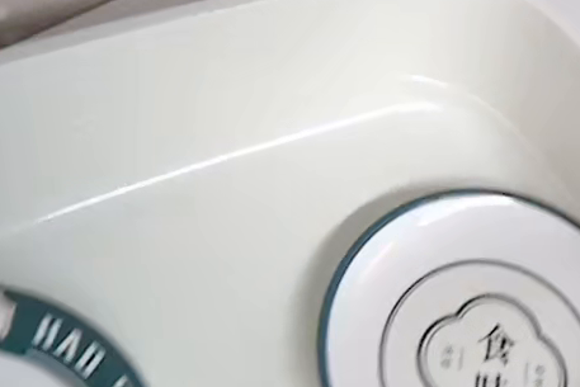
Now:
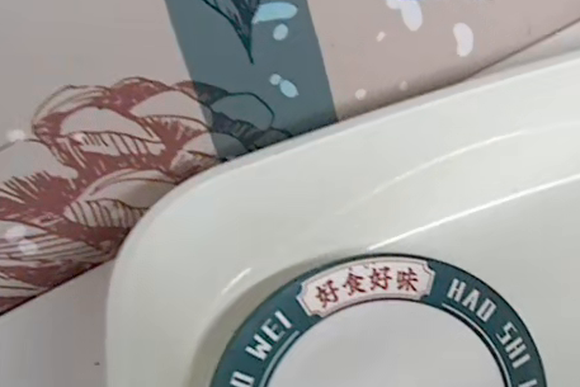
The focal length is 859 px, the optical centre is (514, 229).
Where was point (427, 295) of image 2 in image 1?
[2, 340]
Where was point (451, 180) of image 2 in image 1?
[53, 164]
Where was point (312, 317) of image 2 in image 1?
out of view
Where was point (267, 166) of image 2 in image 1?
out of view
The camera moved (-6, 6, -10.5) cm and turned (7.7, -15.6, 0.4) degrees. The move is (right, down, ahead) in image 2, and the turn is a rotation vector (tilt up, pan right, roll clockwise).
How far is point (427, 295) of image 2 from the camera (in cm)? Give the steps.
In image 1: (2, 340)
Lens distortion: small, but non-square pixels can throw off triangulation
Estimated depth ≈ 50.2 cm
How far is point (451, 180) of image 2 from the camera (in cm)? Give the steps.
In image 1: (53, 164)
Lens distortion: small
With the camera's turn undone = (53, 164) rotated by (-7.7, 15.6, -0.4) degrees = (322, 283)
Shift in x = 322 - 451 = -129 px
Pixels from centre = 322 - 514 = -192 px
Depth = (focal length × move right - pixels from centre × move ahead) / shift = (859 × (-6) - (-192) × (-10.5)) / (-129) = (-5154 - 2016) / (-129) = -7170 / (-129) = 55.6 cm
